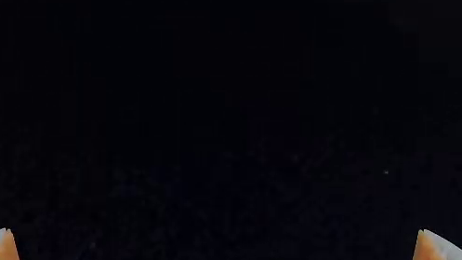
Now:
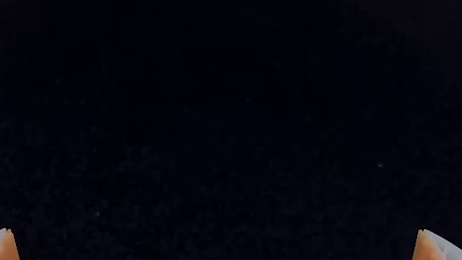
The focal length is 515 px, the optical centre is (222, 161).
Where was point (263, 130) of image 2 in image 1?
[261, 142]
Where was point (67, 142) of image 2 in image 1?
[57, 169]
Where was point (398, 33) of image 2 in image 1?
[397, 26]
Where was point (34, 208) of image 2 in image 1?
[28, 242]
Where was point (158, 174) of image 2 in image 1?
[153, 198]
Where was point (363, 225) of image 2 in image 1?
[370, 238]
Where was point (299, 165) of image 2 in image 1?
[301, 178]
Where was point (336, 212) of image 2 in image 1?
[341, 227]
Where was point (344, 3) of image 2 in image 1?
out of view
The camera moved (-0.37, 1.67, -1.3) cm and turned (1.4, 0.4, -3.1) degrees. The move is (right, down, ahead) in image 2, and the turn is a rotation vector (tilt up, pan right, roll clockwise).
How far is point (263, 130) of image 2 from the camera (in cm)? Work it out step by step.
In image 1: (261, 142)
Lens distortion: small
Corrected for the turn = (261, 142) rotated by (-1.4, -0.4, 3.1) degrees = (258, 157)
Parallax in y = 157 − 130 = 27 px
Pixels from centre = 157 − 161 = -4 px
Depth = (focal length × move down − pixels from centre × move ahead) / parallax = (515 × 1.67 − (-4) × (-1.3)) / 27 = (860.05 − 5.2) / 27 = 854.85 / 27 = 31.7 cm
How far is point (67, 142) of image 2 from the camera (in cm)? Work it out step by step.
In image 1: (57, 169)
Lens distortion: too large to triangulate
Depth by eye ≈ 27.4 cm
